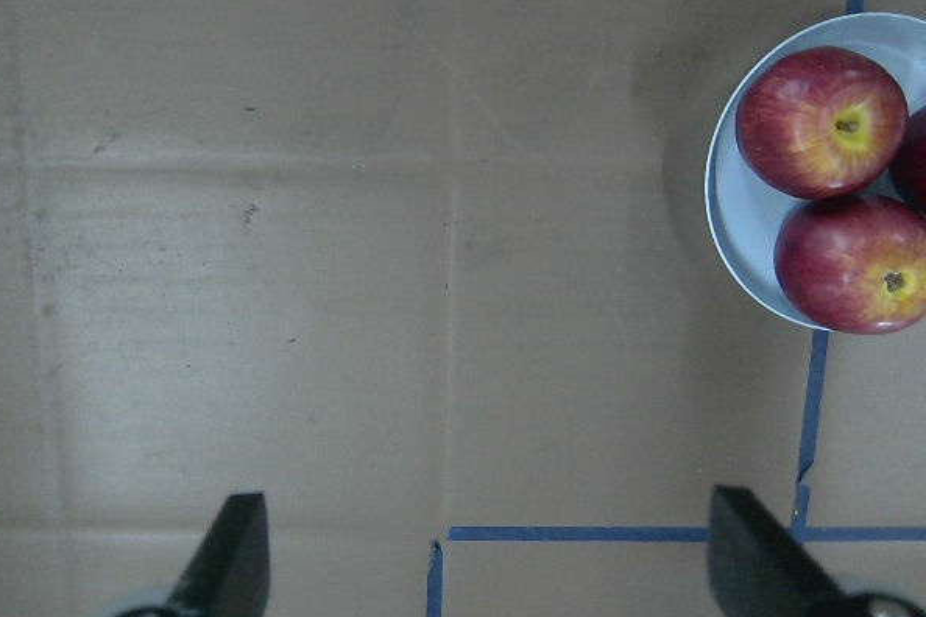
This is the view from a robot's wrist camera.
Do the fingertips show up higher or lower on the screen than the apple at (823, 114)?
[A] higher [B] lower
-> B
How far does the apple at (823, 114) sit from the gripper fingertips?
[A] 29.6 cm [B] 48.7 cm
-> A
